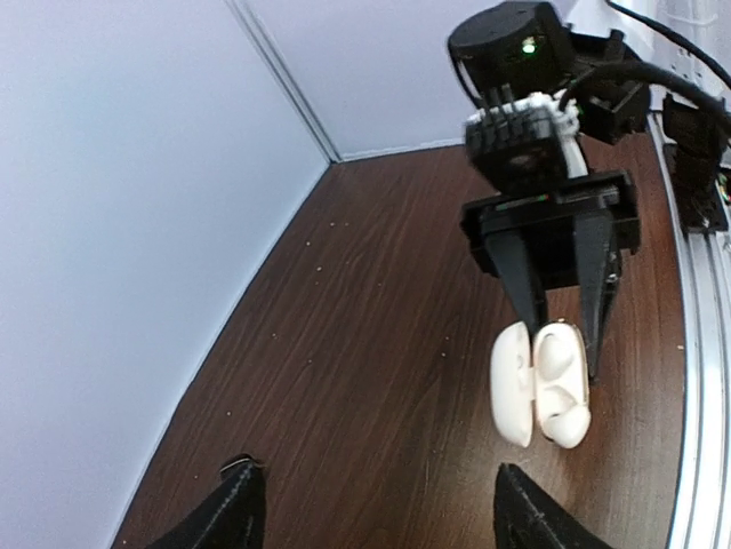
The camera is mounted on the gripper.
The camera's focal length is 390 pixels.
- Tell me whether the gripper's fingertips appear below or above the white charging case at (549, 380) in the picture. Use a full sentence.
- In the picture, the gripper's fingertips are below the white charging case at (549, 380).
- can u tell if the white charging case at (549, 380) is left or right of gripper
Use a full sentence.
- To reach the white charging case at (549, 380), the hand has to go right.
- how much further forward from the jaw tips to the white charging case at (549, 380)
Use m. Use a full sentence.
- Only counting the approach direction, the white charging case at (549, 380) is forward of the fingertip plane by 0.055 meters.
